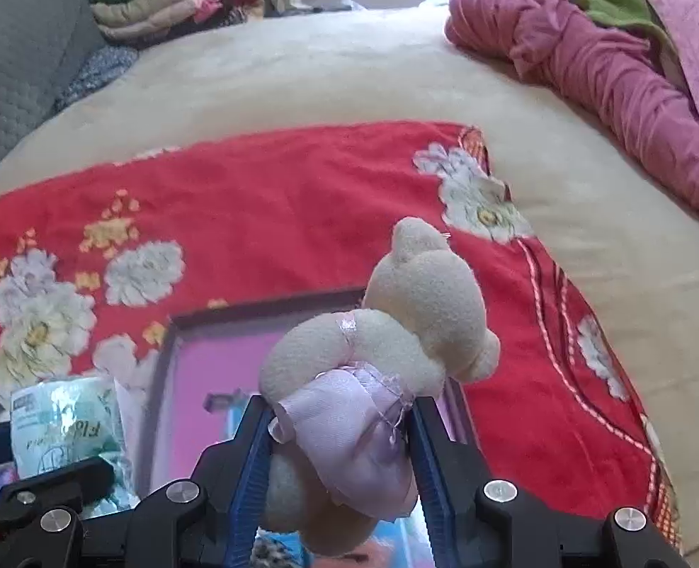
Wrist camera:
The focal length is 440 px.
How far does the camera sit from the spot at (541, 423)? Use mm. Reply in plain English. The spot at (541, 423) is at a depth of 288 millimeters.
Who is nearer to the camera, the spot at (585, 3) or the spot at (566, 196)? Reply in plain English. From the camera's viewpoint, the closer of the spot at (585, 3) and the spot at (566, 196) is the spot at (566, 196).
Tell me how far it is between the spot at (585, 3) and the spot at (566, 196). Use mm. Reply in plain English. The real-world distance between the spot at (585, 3) and the spot at (566, 196) is approximately 568 millimeters.
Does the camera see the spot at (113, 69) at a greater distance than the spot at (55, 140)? Yes
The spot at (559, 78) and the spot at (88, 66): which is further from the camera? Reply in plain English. In this photo, of the spot at (559, 78) and the spot at (88, 66), the more distant one is the spot at (88, 66).
